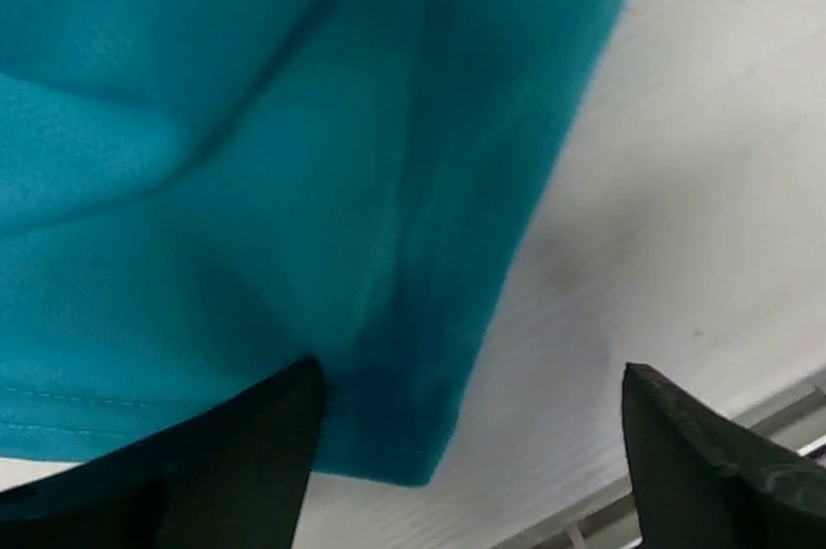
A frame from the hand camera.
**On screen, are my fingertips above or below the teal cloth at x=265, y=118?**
Below.

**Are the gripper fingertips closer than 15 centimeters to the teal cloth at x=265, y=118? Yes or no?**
Yes.

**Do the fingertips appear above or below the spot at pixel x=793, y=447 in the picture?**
Above.

